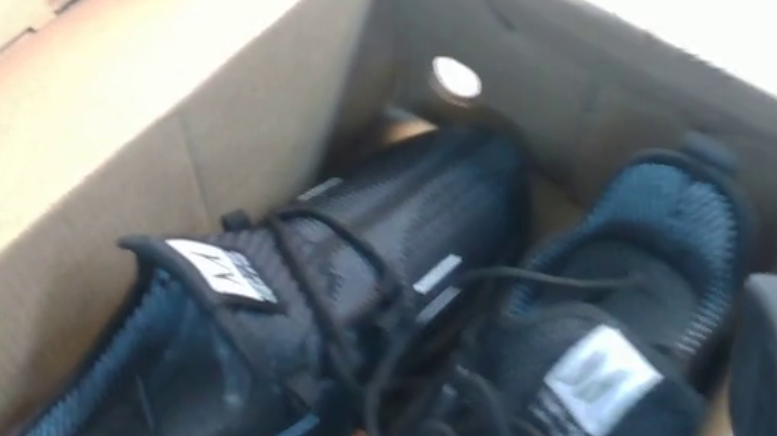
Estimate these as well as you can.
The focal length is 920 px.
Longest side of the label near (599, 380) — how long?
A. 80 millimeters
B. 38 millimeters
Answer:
B.
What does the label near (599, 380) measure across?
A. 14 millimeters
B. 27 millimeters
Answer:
B.
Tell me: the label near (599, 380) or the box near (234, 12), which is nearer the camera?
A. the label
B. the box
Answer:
A.
